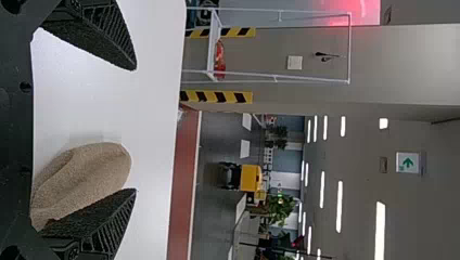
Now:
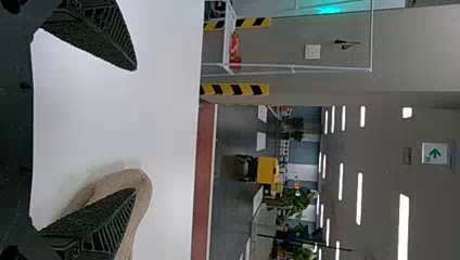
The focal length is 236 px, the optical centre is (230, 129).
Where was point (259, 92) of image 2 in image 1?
[243, 100]
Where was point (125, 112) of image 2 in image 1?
[99, 115]
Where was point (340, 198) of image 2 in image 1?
[321, 206]
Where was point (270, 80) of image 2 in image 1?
[253, 89]
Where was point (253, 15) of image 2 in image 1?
[239, 25]
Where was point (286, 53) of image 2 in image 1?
[270, 63]
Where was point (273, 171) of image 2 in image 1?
[257, 179]
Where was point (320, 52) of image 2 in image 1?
[302, 63]
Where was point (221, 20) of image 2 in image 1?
[207, 28]
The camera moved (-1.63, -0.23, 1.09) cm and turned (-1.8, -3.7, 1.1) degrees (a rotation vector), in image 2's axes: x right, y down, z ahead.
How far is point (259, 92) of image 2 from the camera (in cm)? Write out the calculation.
In image 1: (243, 100)
Lens distortion: small
Corrected for the turn = (243, 100) rotated by (1.8, 3.7, -1.1) degrees = (258, 92)
Disparity in x = 258 - 259 = -1 px, too small to triangulate
Depth by eye ~ 216.4 cm
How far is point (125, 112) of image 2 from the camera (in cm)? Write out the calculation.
In image 1: (99, 115)
Lens distortion: small
Corrected for the turn = (99, 115) rotated by (1.8, 3.7, -1.1) degrees = (118, 110)
Disparity in x = 118 - 125 = -7 px, too small to triangulate
Depth by eye ~ 35.3 cm
